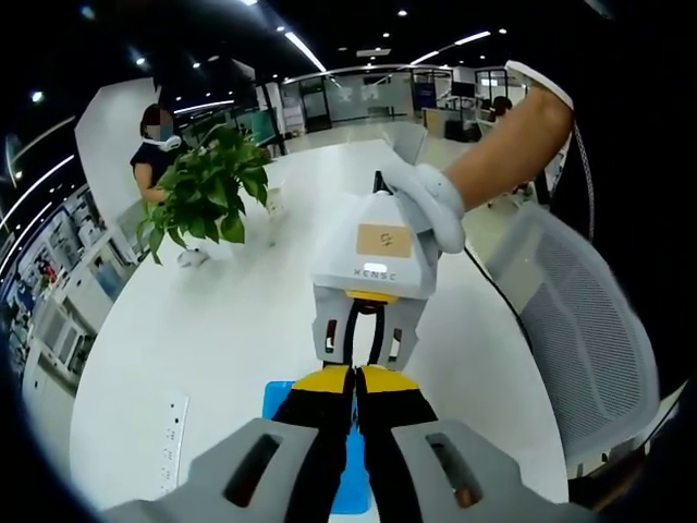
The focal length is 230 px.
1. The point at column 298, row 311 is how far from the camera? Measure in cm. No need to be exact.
I'd estimate 41 cm.
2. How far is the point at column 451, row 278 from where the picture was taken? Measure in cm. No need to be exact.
Looks like 41 cm.
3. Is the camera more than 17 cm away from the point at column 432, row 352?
yes
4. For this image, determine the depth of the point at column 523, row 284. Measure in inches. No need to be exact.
Looks like 14 in.
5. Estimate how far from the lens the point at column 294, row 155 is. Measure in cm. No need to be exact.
146 cm from the camera.
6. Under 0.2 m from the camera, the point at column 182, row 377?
no
